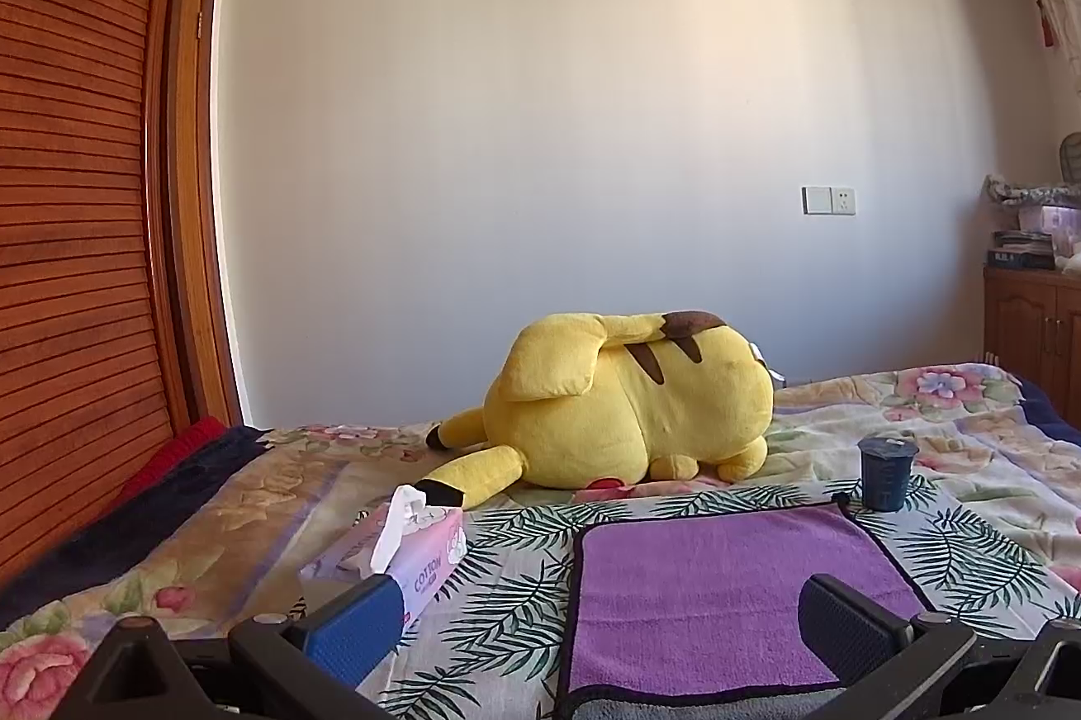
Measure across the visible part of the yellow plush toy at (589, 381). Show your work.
Physical span ≈ 21.5 cm
Opposite edges: (583, 314), (599, 479)
Span in the image = √((599 - 583)² + (479 - 314)²) = 166 px
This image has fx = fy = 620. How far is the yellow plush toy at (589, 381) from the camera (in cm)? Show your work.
Distance = focal length · physical span / span in the image = 620 · 21.5 / 166 = 80.3 cm
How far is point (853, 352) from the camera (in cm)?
182.3
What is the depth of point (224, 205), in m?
1.62
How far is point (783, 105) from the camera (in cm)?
159.7
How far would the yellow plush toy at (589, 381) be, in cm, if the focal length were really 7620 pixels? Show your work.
Distance = focal length · physical span / span in the image = 7620 · 21.5 / 166 = 986.9 cm
